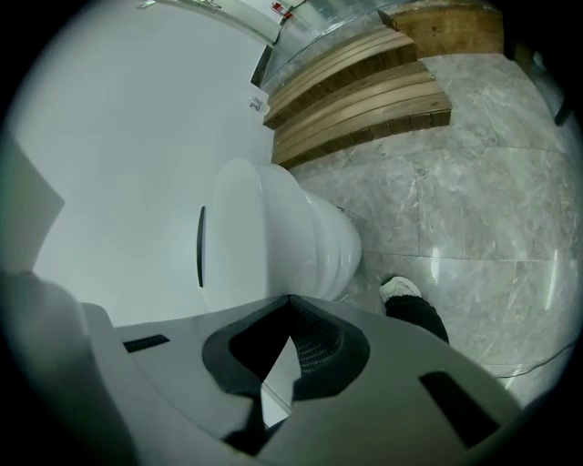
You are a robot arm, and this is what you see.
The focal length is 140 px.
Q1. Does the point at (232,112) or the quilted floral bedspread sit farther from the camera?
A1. not in view

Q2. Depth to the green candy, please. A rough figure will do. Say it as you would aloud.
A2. green candy not visible

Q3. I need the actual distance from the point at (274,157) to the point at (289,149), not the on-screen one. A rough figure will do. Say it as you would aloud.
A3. six inches

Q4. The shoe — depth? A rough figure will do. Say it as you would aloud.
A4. sixteen inches

